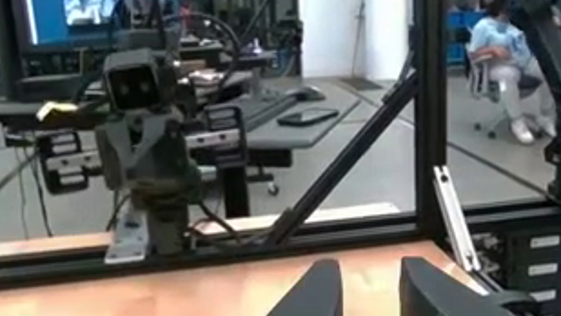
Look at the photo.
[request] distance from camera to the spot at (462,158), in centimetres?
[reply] about 394.1 centimetres
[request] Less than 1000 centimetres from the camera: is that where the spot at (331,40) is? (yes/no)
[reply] yes
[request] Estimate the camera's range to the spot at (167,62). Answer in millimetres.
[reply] about 550 millimetres
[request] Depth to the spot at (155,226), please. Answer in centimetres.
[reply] about 77.0 centimetres
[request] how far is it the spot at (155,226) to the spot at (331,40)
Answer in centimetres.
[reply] about 506.0 centimetres
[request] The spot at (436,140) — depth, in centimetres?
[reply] about 77.8 centimetres
